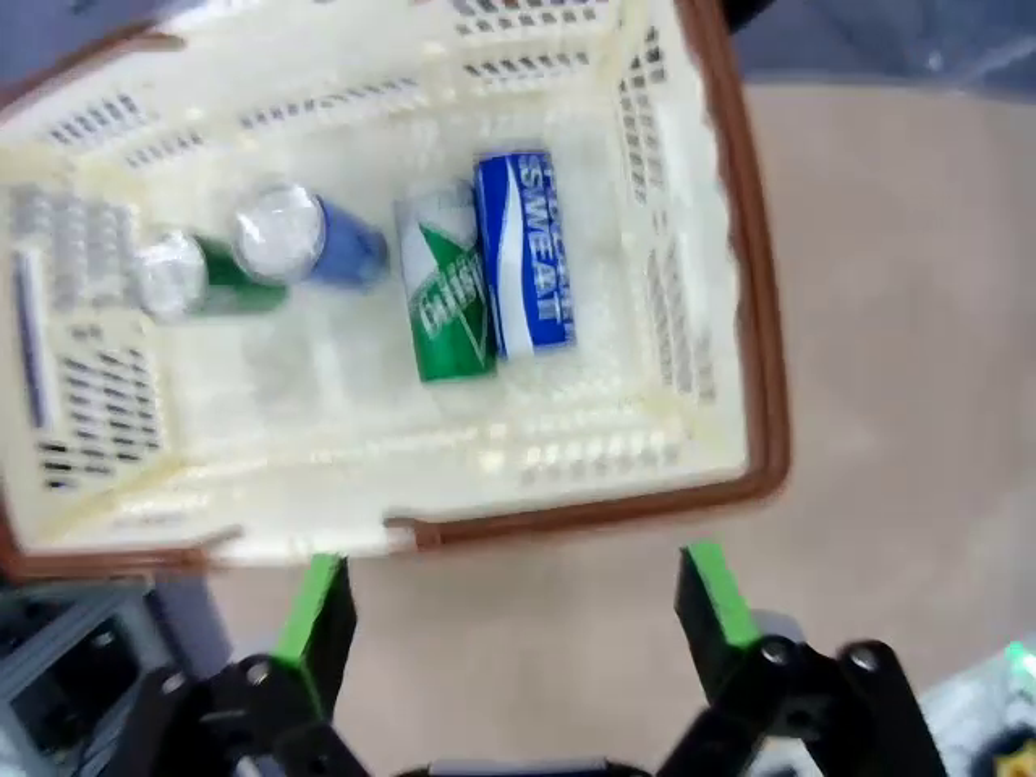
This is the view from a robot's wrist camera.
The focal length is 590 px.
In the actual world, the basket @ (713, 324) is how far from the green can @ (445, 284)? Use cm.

17.4

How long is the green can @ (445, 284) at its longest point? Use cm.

11.9

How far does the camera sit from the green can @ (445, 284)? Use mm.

347

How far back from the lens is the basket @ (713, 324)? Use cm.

23.0

